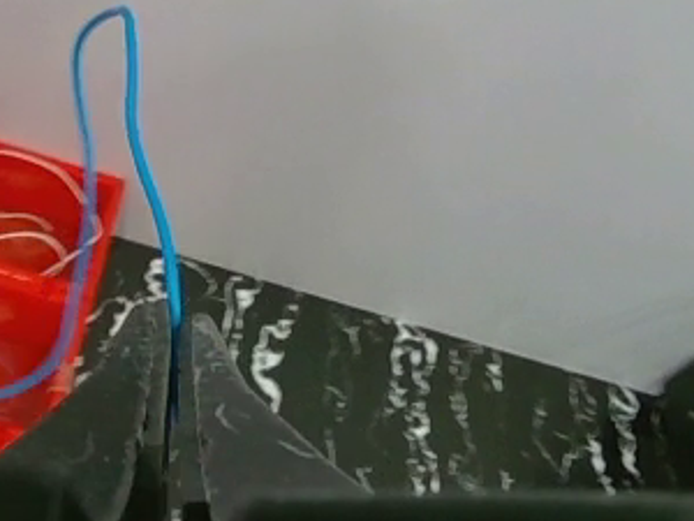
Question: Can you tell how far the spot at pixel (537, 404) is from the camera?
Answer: Approximately 86.3 centimeters.

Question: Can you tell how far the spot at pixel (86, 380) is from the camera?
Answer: Approximately 10.5 centimeters.

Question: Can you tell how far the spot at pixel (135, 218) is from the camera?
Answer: Approximately 75.9 centimeters.

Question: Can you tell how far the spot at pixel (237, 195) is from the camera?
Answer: Approximately 72.9 centimeters.

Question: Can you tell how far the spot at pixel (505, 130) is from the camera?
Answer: Approximately 66.1 centimeters.

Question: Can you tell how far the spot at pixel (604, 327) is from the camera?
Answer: Approximately 84.6 centimeters.

